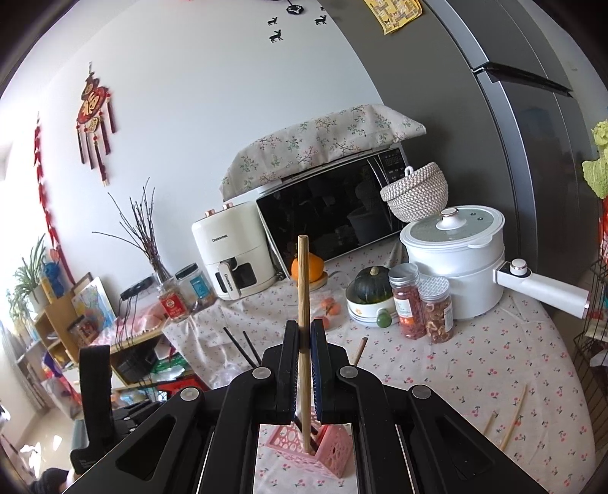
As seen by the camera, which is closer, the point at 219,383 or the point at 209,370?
the point at 219,383

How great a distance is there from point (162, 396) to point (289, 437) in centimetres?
91.1

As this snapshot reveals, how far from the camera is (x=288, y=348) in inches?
3.68

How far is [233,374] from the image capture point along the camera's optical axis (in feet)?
2.259

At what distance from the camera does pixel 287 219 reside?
0.629m

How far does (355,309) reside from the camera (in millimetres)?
511

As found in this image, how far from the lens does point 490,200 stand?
0.496 metres

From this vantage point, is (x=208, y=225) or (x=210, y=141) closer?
(x=208, y=225)

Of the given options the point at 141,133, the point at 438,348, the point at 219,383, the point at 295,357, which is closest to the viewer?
the point at 295,357

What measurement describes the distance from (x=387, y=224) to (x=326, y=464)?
62.2 cm

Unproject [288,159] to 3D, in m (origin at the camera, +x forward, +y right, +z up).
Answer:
(0.559, -0.046, 0.281)

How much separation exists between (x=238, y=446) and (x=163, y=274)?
1057 millimetres

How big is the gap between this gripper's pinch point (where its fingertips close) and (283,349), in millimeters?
38

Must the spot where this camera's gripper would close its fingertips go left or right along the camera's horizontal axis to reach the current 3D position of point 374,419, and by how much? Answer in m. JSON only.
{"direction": "right", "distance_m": 0.019}

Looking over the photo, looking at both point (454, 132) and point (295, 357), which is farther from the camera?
point (454, 132)

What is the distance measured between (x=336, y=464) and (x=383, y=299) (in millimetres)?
342

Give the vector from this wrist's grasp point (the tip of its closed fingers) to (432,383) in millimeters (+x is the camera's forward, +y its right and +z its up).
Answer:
(182, 207, -155)

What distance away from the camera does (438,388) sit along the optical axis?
296 mm

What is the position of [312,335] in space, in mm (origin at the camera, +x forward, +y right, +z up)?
(109, 3, -33)

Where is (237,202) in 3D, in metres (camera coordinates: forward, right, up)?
(0.767, -0.238, 0.226)

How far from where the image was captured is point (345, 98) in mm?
794

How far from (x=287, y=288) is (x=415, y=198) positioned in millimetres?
464

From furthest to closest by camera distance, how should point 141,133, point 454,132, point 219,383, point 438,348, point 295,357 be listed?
point 141,133, point 219,383, point 454,132, point 438,348, point 295,357

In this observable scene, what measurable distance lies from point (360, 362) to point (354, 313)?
122mm

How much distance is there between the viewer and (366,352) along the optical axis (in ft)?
1.479

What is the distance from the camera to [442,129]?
0.554 m

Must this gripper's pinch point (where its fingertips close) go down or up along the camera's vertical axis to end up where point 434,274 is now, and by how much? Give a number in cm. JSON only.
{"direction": "up", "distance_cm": 2.5}
